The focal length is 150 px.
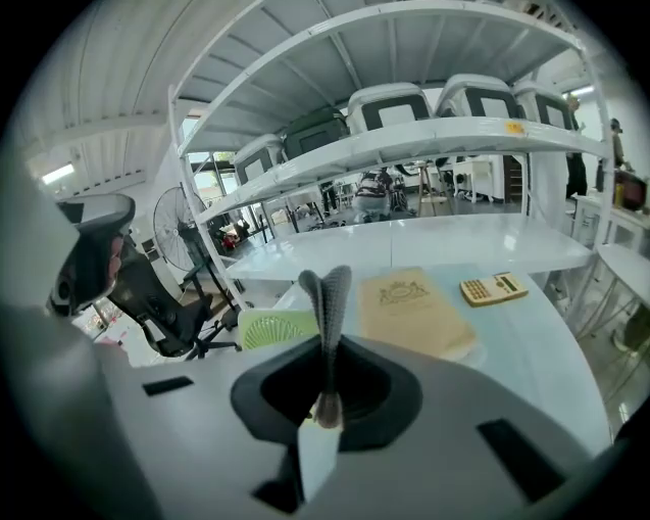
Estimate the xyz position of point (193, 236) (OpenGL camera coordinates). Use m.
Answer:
(-1.225, 0.212, -1.172)

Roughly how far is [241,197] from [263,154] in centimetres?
25.3

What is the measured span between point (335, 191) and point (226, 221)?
310.0 centimetres

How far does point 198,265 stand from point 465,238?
5.531 feet

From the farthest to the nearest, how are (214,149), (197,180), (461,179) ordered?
(197,180)
(461,179)
(214,149)

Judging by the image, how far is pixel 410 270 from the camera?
32.9 cm

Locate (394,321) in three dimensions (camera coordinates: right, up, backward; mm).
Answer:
(111, -100, -225)

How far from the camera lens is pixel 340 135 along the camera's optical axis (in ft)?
1.658

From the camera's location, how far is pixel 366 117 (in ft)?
1.345

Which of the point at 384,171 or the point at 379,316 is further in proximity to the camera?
the point at 384,171

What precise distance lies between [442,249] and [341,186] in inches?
162.73

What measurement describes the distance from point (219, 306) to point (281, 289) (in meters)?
0.837

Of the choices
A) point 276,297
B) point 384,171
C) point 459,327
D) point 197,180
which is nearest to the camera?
point 459,327

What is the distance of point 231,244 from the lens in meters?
3.607

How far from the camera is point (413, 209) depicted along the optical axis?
2493 millimetres

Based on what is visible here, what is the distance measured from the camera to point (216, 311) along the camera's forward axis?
165.6 cm

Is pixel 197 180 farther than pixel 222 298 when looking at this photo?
Yes

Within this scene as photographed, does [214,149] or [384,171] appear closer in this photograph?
[214,149]

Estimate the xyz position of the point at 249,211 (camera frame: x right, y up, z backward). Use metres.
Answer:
(-2.192, 1.379, -4.081)

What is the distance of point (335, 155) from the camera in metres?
0.361

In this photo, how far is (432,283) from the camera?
10.46 inches

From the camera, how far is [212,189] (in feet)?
11.534

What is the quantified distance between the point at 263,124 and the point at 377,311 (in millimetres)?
1157
